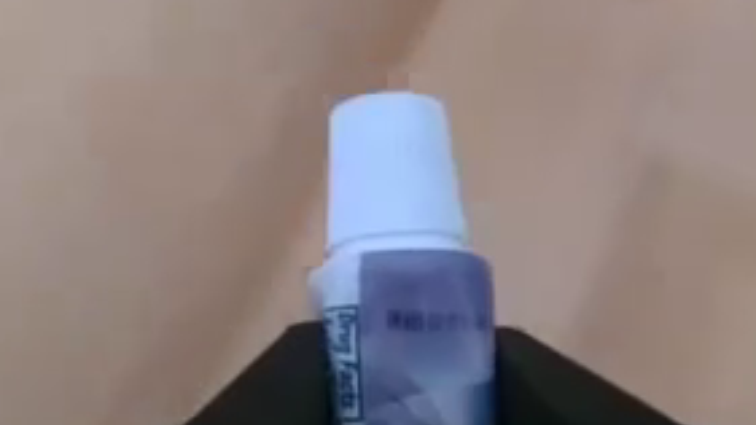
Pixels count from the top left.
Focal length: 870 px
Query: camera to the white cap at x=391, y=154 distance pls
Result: 10.6cm.
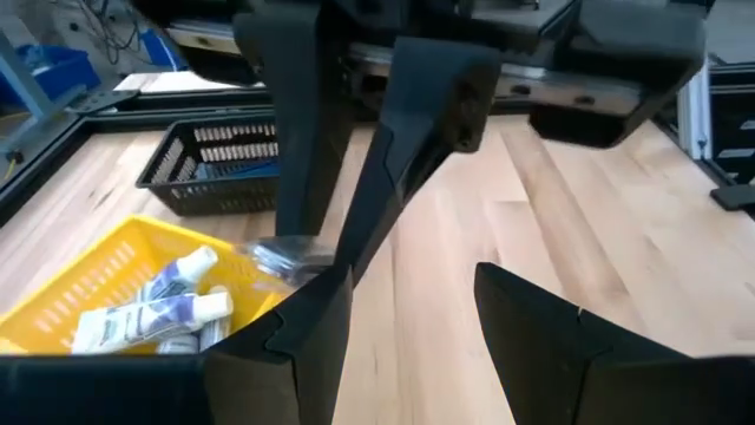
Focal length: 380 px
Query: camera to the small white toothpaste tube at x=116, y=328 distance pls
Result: 24.2cm.
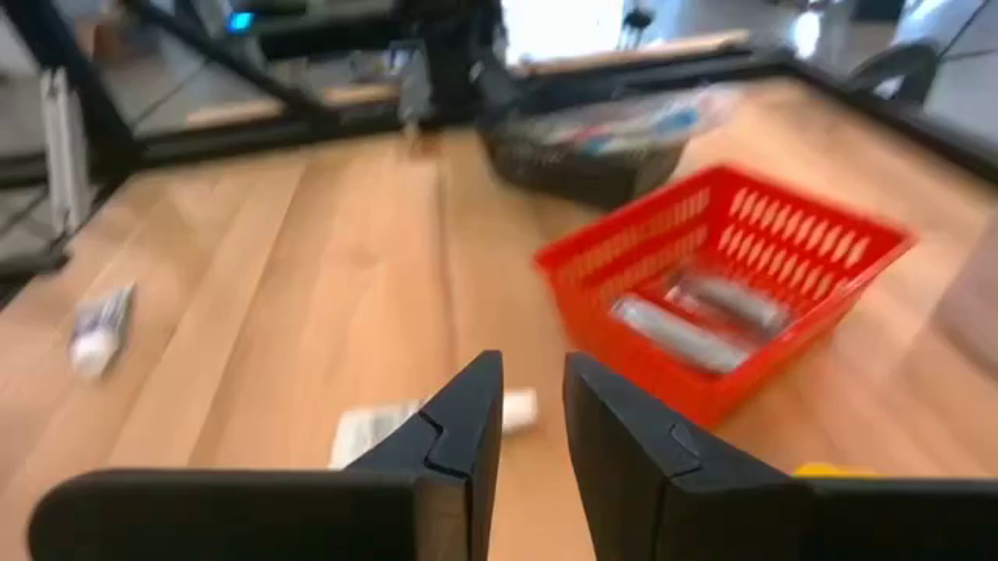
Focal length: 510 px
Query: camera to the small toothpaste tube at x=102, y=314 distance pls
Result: 33.0cm.
